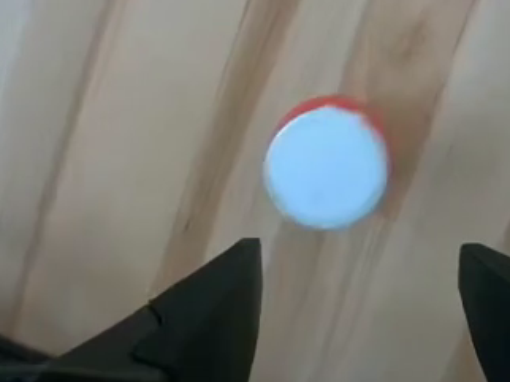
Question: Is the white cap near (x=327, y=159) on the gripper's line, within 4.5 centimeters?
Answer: yep

